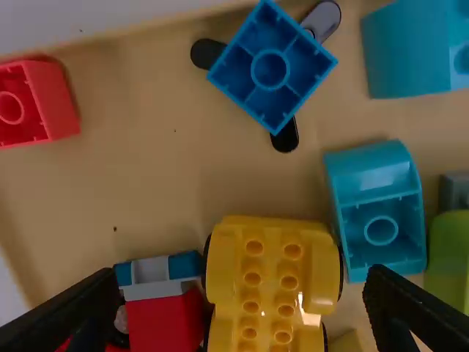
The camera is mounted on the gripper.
If a horizontal line swept up the image from its bottom edge, which would it touch first, the blue block seen at column 272, row 65 or the studded yellow block seen at column 274, row 279?
Answer:
The studded yellow block
If the image is revealed gradually from the bottom up, which of the blue block seen at column 272, row 65 or the studded yellow block seen at column 274, row 279 appears first?
Answer:
The studded yellow block
